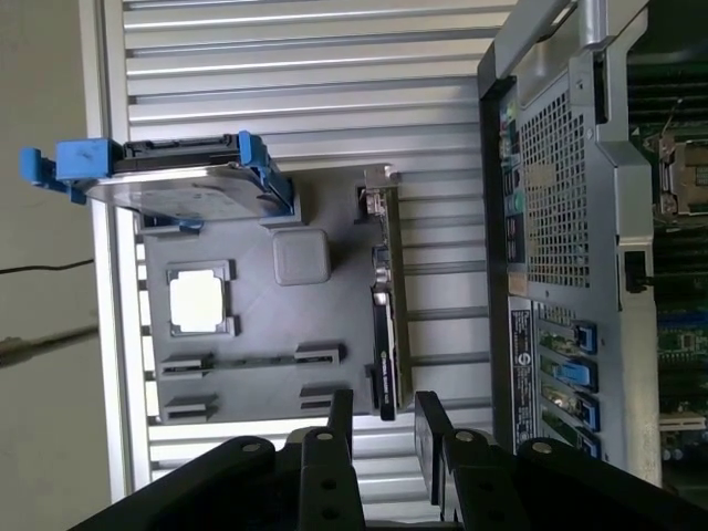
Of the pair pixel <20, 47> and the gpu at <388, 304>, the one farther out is pixel <20, 47>.
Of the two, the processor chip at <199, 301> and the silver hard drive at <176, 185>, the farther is the processor chip.
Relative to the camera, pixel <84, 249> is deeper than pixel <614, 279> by 97.0 centimetres.
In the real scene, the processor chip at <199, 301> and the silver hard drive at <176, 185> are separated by 14.0 centimetres, point to point.
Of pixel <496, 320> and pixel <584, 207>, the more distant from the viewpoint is pixel <496, 320>.
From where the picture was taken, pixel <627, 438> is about 20.4 centimetres away.
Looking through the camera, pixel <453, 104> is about 37.0 centimetres away.
